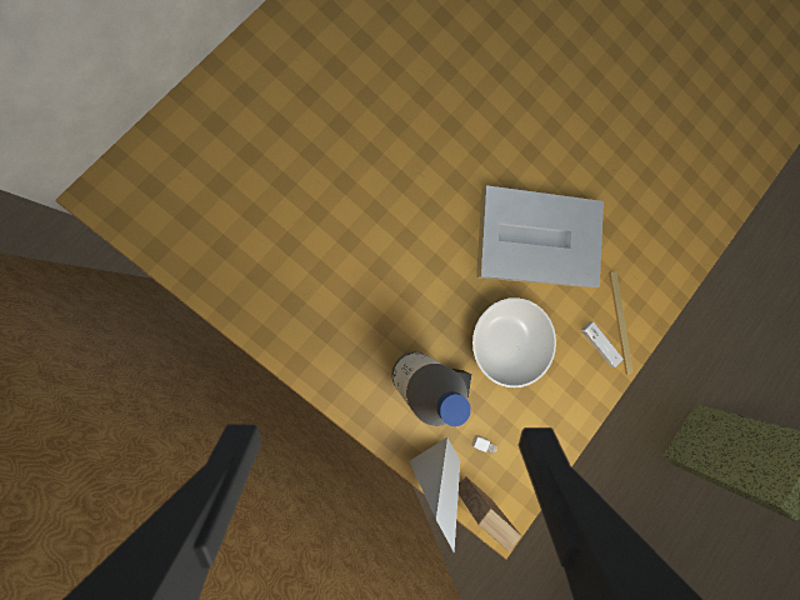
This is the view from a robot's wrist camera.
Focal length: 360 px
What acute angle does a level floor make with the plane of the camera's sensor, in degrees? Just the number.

10

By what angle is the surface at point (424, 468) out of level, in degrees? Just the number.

90

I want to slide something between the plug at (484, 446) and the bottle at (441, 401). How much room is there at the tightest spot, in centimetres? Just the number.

9.8

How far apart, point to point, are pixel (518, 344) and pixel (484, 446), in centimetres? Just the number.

16.0

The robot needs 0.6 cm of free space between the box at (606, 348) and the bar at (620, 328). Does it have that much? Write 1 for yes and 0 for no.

1

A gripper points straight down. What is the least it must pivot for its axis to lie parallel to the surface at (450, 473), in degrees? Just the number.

24

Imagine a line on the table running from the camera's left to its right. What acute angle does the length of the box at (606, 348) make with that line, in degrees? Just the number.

49

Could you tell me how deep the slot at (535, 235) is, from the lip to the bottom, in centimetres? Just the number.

1.0

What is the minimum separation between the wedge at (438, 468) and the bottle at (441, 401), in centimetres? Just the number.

7.4

